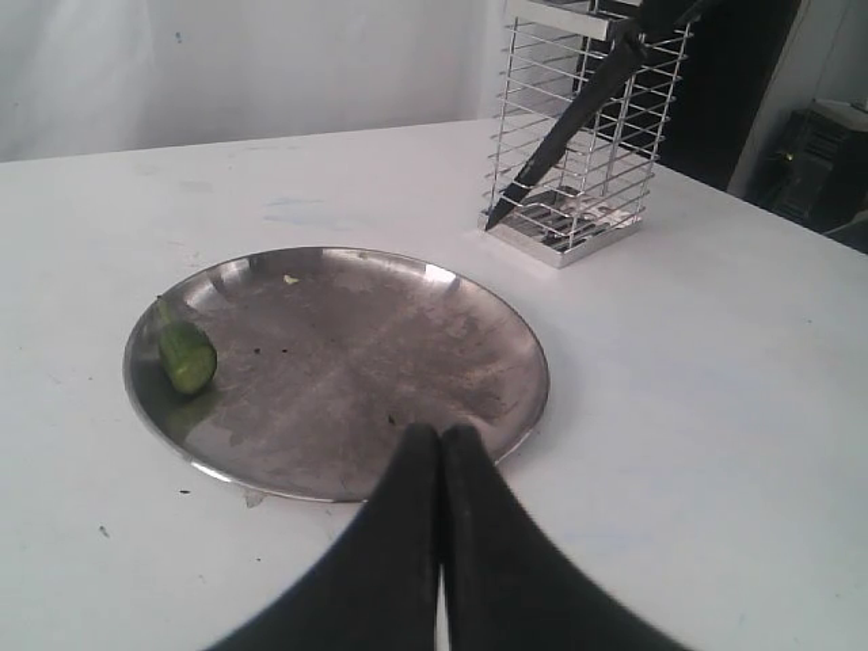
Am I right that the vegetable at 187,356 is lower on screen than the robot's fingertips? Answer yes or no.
No.
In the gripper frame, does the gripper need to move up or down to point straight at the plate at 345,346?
Shift down.
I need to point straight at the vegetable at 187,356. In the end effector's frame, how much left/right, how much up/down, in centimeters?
Shift 14.4 cm left and 9.9 cm down.
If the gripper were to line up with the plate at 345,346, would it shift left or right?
Confirmed: left.
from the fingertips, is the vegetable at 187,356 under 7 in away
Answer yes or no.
no
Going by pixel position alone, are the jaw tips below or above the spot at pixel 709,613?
The jaw tips appear above the spot at pixel 709,613 in the image.
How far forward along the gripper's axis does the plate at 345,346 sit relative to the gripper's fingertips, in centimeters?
Roughly 32.2 cm.
